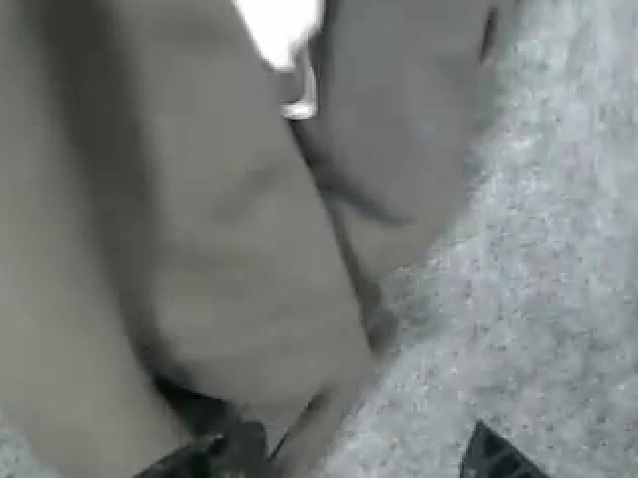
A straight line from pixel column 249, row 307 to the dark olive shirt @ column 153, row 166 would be 0.043 m long.
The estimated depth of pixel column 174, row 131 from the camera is 0.216 m.
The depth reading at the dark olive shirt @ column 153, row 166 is 0.216 m.
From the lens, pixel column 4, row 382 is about 0.220 m away.
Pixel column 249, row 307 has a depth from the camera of 0.227 m.
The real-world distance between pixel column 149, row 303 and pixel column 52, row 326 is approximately 0.024 m.
